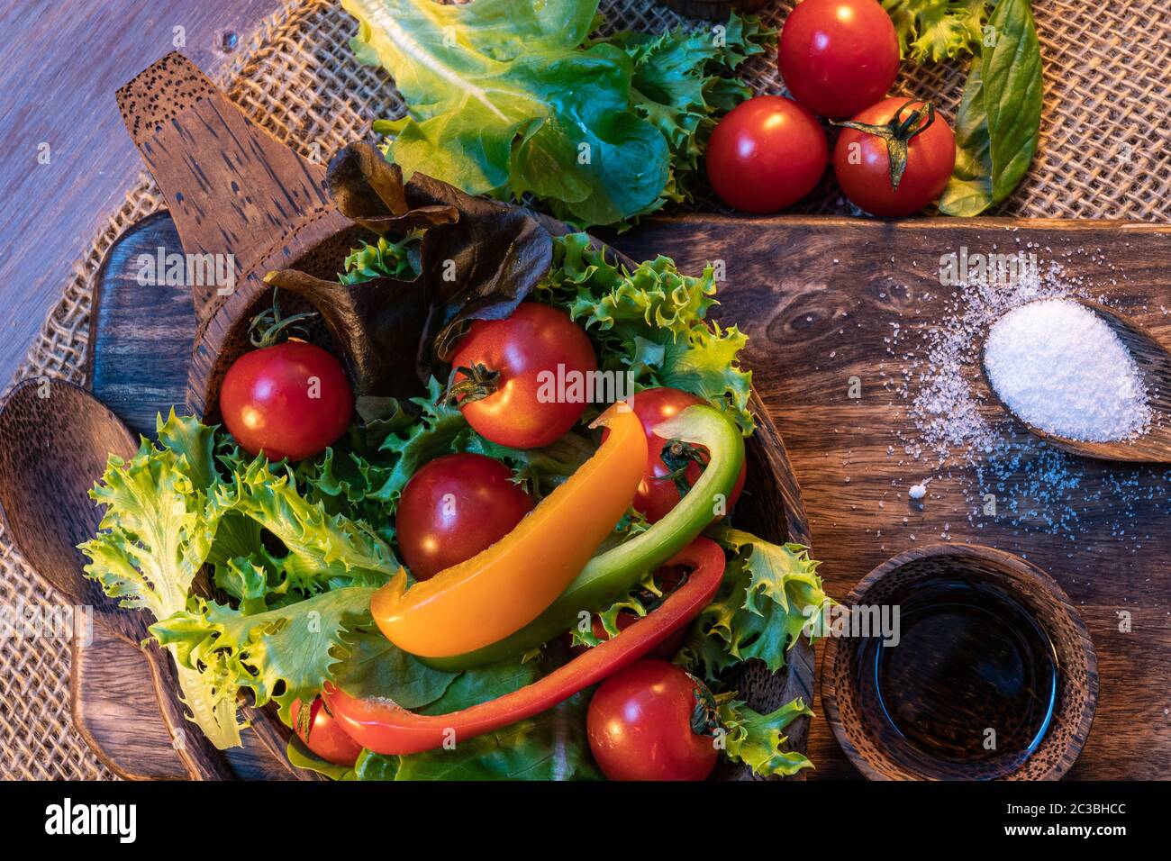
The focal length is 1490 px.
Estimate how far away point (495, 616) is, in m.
0.394
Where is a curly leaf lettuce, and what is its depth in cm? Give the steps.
Location: (163, 546)
Opposite edges: (160, 417), (212, 743)
Apparent size = sqrt((212 - 160)^2 + (743 - 417)^2) = 330 px
Actual size ≈ 9.3 cm
Depth = focal length * actual size / apparent size = 1490 * 9.3 / 330 = 42.0 cm
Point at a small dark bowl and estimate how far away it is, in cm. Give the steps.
Location: (1008, 581)
Opposite edges: (821, 696), (1093, 645)
Apparent size = sqrt((1093 - 821)^2 + (696 - 645)^2) = 277 px
Actual size ≈ 8.0 cm
Depth = focal length * actual size / apparent size = 1490 * 8.0 / 277 = 43.0 cm
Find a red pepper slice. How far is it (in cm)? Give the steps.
Location: (546, 689)
Opposite edges: (363, 745), (718, 587)
Apparent size = sqrt((718 - 363)^2 + (745 - 587)^2) = 389 px
Actual size ≈ 10.4 cm
Depth = focal length * actual size / apparent size = 1490 * 10.4 / 389 = 39.8 cm
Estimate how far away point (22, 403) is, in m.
0.475
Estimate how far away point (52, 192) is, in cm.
54.7
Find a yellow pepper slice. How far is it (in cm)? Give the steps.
Location: (520, 557)
Opposite edges: (403, 649), (644, 455)
Apparent size = sqrt((644 - 403)^2 + (649 - 455)^2) = 309 px
Actual size ≈ 8.2 cm
Depth = focal length * actual size / apparent size = 1490 * 8.2 / 309 = 39.5 cm
